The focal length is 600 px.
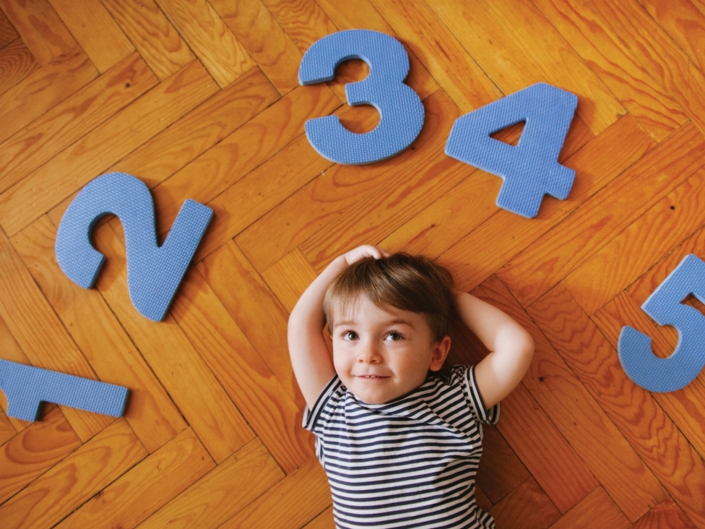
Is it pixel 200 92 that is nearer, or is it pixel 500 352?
pixel 500 352

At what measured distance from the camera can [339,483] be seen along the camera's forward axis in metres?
0.86

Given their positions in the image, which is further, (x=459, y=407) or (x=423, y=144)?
(x=423, y=144)

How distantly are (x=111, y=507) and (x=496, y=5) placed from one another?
1077 millimetres

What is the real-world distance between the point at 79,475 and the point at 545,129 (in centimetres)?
96

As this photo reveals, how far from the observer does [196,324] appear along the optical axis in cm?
100

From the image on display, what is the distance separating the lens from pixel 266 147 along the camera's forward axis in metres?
1.04

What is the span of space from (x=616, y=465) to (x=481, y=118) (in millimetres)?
599

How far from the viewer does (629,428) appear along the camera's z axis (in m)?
0.92

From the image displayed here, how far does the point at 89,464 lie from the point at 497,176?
2.70ft

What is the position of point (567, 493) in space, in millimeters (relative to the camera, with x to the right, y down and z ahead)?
(334, 355, 915)

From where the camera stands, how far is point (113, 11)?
3.68 ft

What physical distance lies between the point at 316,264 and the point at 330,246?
0.04 meters

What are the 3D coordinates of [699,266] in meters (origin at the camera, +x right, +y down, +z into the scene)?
(0.55, 0.00, 0.93)

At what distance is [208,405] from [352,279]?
34 centimetres

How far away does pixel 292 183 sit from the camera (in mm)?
1025

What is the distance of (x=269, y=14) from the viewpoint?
110cm

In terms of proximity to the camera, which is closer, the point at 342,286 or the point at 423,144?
the point at 342,286

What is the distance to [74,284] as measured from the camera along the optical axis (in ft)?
3.39

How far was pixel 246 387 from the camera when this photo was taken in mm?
980

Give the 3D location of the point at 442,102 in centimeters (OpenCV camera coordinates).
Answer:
(16, -28, 103)
